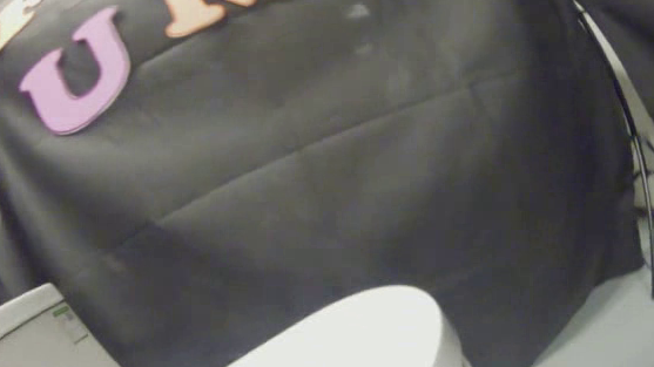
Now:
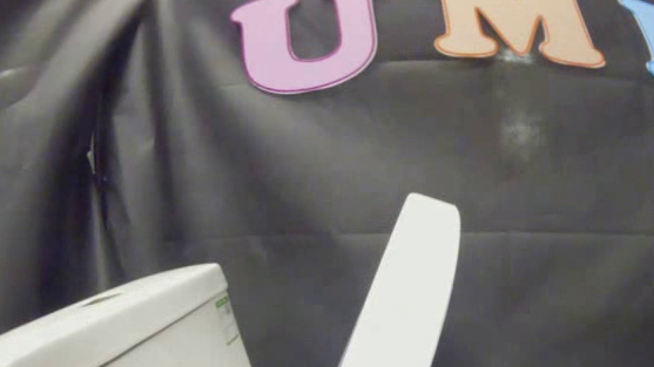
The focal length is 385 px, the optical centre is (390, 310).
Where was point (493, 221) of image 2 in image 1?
[281, 146]
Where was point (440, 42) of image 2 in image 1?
[172, 29]
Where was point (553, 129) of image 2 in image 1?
[304, 46]
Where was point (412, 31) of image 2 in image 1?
[152, 31]
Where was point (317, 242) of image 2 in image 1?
[149, 235]
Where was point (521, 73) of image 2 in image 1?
[257, 17]
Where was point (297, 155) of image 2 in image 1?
[103, 171]
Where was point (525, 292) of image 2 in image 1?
[348, 202]
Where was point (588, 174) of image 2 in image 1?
[357, 69]
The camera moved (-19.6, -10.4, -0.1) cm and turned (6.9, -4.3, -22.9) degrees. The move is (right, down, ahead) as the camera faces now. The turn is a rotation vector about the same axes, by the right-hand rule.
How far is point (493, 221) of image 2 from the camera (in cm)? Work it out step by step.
Same point in image 1: (281, 146)
Lens distortion: too large to triangulate
Depth ≈ 64.0 cm
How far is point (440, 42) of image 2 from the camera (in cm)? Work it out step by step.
Same point in image 1: (172, 29)
Lens distortion: too large to triangulate
Depth ≈ 52.3 cm
